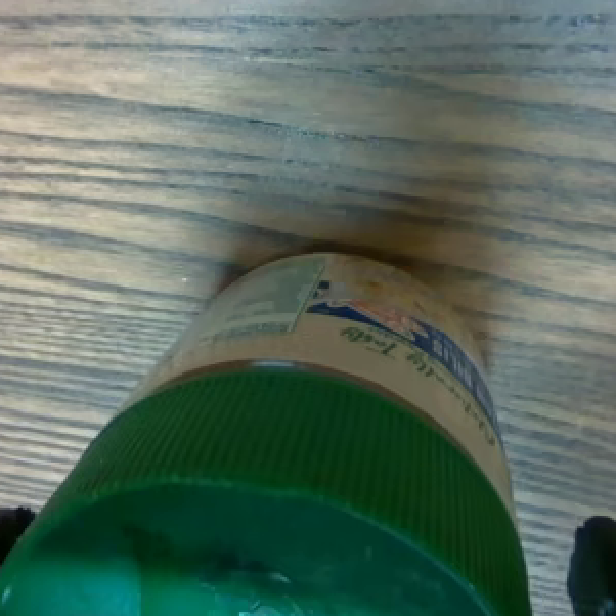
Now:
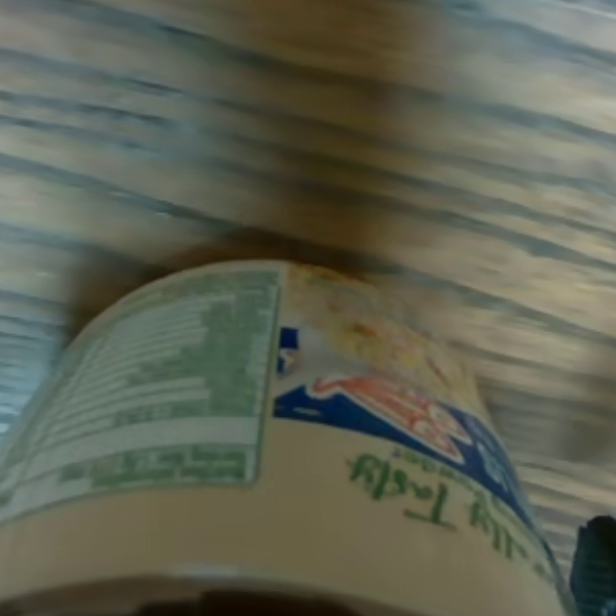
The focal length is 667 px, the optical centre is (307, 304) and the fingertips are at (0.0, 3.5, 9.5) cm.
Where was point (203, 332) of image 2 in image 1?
[277, 285]
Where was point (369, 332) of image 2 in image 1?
[377, 285]
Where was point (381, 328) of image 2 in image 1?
[387, 284]
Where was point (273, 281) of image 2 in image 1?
[322, 261]
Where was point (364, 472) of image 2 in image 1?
[348, 333]
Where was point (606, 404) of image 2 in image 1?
[574, 346]
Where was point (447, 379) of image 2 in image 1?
[425, 310]
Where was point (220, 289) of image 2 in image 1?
[290, 267]
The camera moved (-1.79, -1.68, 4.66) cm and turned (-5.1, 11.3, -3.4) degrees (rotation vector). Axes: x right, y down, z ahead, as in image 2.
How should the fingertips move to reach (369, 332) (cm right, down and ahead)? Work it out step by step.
Match in image 1: (377, 285)
Lens distortion: small
Corrected for the turn = (377, 285) rotated by (5.1, -11.3, 3.4) degrees = (248, 225)
Disparity in x = 248 − 369 = -121 px
Pixels from centre = 248 − 307 = -59 px
Depth = (focal length × move right − pixels from centre × move ahead) / disparity = (667 × (-1.79) − (-59) × 4.66) / (-121) = (-1193.93 − (-274.94)) / (-121) = -918.99 / (-121) = 7.6 cm
Right of the camera = (x − centre x) × depth / focal length = (369 − 307) × 7.6 / 667 = 0.7 cm
Down from the camera = (y − centre y) × depth / focal length = (332 − 304) × 7.6 / 667 = 0.3 cm
From the fingertips = (right, down, depth) − fingertips = (0.7, 0.3, 7.6) − (0.0, 3.5, 9.5) = (0.7, -3.2, -1.9) cm
Would the fingertips close on that exact spot? no
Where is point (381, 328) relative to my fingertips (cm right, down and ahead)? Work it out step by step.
Match in image 1: (387, 284)
Lens distortion: small
Corrected for the turn = (387, 284) rotated by (5.1, -11.3, 3.4) degrees = (258, 225)
Disparity in x = 258 − 381 = -123 px
Pixels from centre = 258 − 307 = -49 px
Depth = (focal length × move right − pixels from centre × move ahead) / disparity = (667 × (-1.79) − (-49) × 4.66) / (-123) = (-1193.93 − (-228.34)) / (-123) = -965.59 / (-123) = 7.9 cm
Right of the camera = (x − centre x) × depth / focal length = (381 − 307) × 7.9 / 667 = 0.9 cm
Down from the camera = (y − centre y) × depth / focal length = (328 − 304) × 7.9 / 667 = 0.3 cm
From the fingertips = (right, down, depth) − fingertips = (0.9, 0.3, 7.9) − (0.0, 3.5, 9.5) = (0.9, -3.2, -1.6) cm
Would the fingertips close on that exact spot? no
